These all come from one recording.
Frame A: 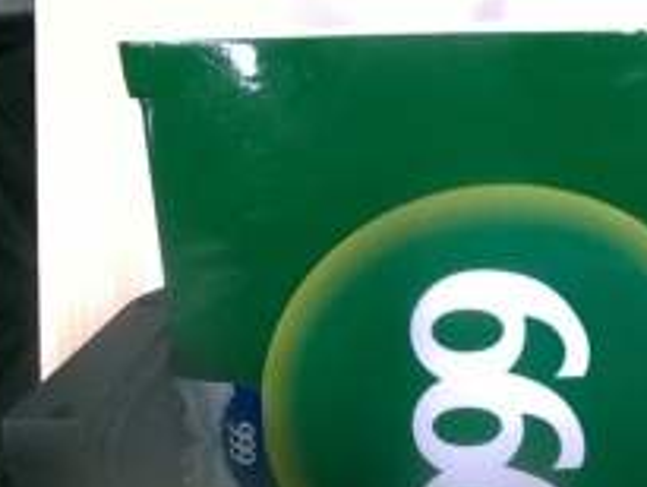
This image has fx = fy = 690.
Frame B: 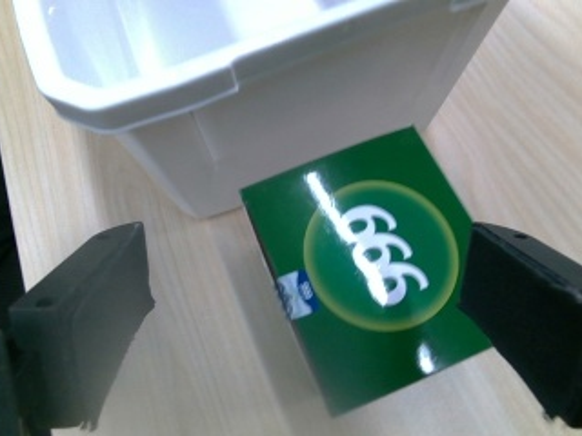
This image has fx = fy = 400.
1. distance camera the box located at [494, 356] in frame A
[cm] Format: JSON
{"answer_cm": 7.3}
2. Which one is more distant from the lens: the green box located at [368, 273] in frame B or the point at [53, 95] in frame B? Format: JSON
{"answer": "green box located at [368, 273] in frame B"}
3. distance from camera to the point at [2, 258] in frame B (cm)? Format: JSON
{"answer_cm": 30.5}
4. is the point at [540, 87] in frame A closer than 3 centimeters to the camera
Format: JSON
{"answer": false}
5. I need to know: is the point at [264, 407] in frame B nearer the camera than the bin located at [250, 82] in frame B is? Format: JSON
{"answer": false}
